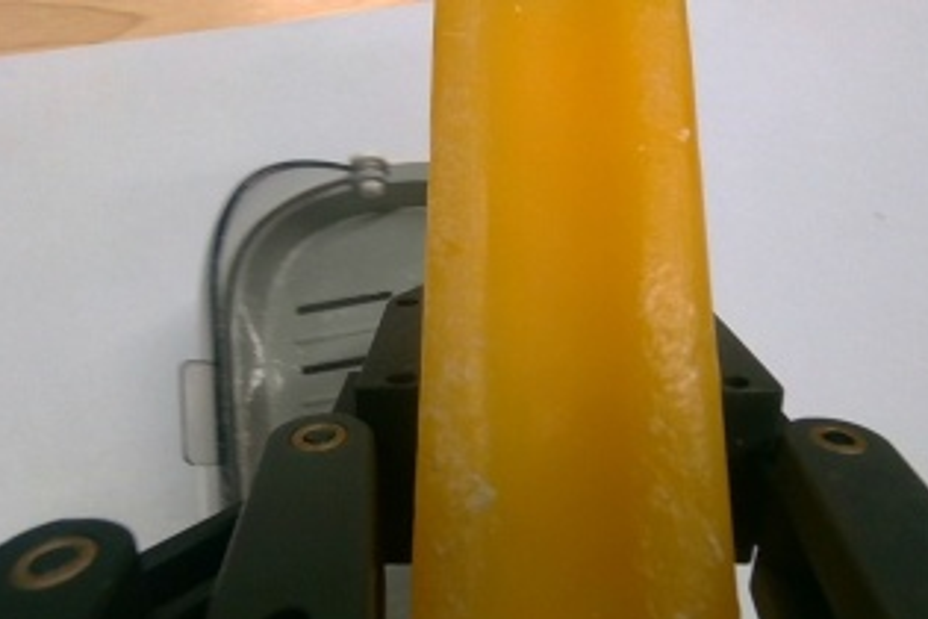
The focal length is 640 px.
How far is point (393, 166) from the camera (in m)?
0.160
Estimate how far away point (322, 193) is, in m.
0.159
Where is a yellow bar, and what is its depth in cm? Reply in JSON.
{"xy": [575, 611], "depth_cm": 6.7}
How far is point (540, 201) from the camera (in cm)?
7.8
